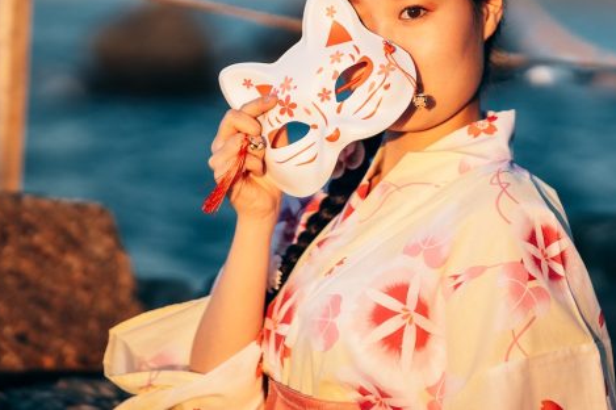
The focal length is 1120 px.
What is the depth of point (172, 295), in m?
4.043
